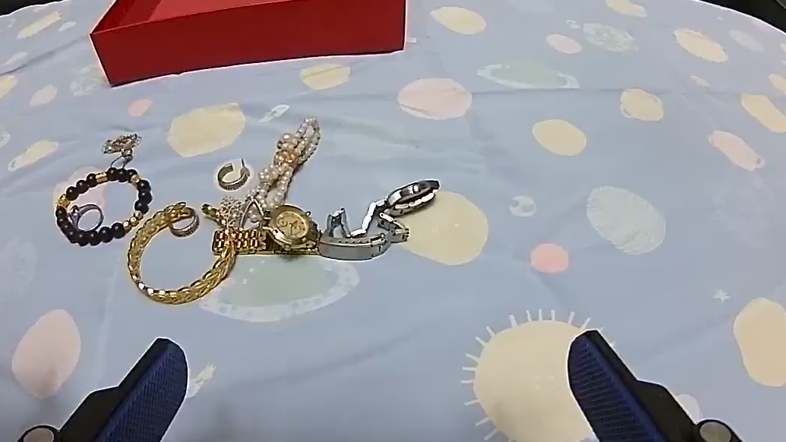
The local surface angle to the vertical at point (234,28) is 2 degrees.
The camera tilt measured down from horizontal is 52 degrees.
